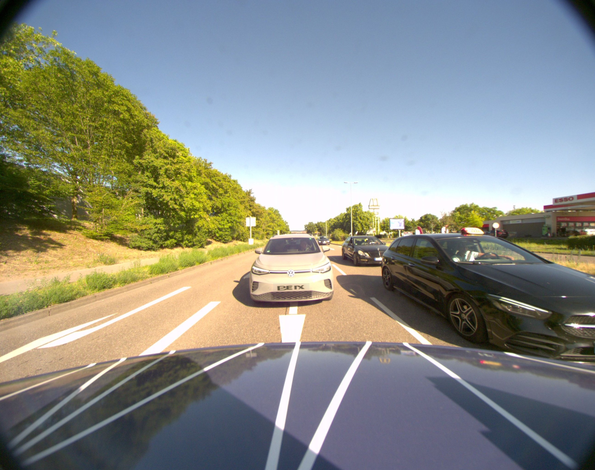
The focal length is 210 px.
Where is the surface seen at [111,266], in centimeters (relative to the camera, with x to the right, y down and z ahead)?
(-947, 146, 1057)

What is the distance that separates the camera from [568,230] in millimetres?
34565

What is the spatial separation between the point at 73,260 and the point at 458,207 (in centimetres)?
8252

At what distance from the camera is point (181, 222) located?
17.3 metres

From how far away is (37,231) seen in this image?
1111 centimetres

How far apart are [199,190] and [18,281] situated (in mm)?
11199

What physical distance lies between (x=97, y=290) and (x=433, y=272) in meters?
8.12

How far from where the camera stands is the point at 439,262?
4.38 meters

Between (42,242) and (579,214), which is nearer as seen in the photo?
(42,242)

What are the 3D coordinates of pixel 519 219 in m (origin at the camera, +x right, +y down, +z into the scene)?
(41.79, -3.34, 39.50)

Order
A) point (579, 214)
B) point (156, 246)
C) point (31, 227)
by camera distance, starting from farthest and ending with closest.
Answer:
1. point (579, 214)
2. point (156, 246)
3. point (31, 227)

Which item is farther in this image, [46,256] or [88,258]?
[88,258]

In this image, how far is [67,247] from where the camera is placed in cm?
1095

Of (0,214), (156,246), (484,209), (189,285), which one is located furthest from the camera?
(484,209)

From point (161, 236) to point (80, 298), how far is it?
11.1 m

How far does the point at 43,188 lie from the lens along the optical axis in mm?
10374

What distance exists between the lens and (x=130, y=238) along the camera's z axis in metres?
13.7

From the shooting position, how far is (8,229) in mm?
10159

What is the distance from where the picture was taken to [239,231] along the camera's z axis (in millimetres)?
36342

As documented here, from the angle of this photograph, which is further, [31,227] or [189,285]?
[31,227]

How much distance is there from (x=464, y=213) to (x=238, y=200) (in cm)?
6762

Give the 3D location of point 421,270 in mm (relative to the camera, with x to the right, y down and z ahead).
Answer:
(2154, 576, 3667)

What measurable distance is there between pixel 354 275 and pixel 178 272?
305 inches
